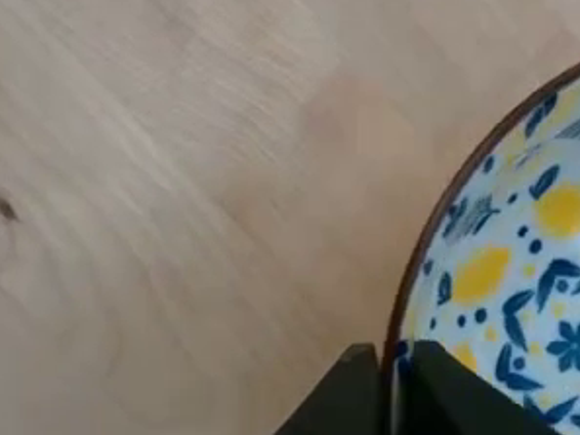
1. Camera distance of point (256, 307)? No need to be exact.
0.15m
2. Which is farther from the spot the photo was taken from, point (577, 217) or point (428, 196)?
Point (428, 196)
3. What distance is point (47, 197) from the camera at? No need to be exact.
0.14m
4. Depth reading at point (299, 350)? No need to be exact.
0.15m
5. Along the viewing direction, how far away is point (461, 88)? No need to be exact.
0.15m
6. Report the depth value at point (98, 20). No need to be exact.
0.15m
7. Give me the direct distance from point (577, 217) to point (461, 88). No need to be exact.
0.04m
